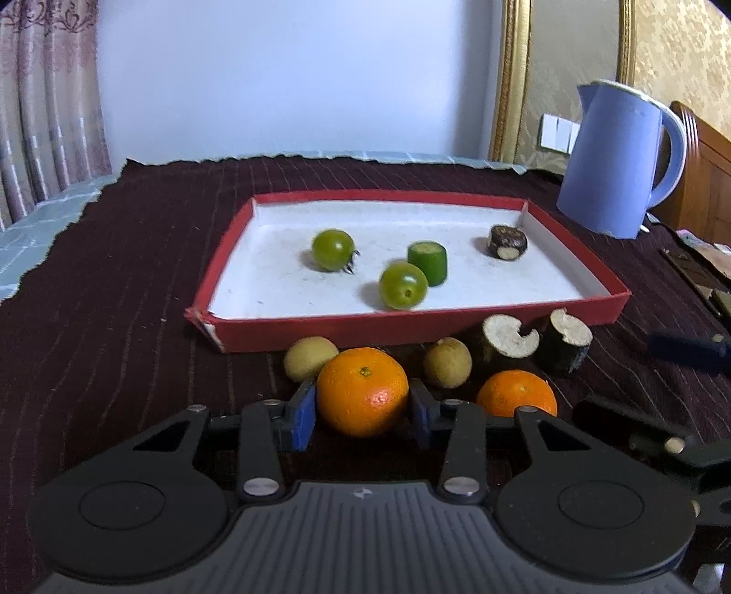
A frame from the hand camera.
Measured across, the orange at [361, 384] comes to 0.037 m.
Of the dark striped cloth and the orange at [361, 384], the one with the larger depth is the dark striped cloth.
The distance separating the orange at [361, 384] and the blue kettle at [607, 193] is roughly 0.462 m.
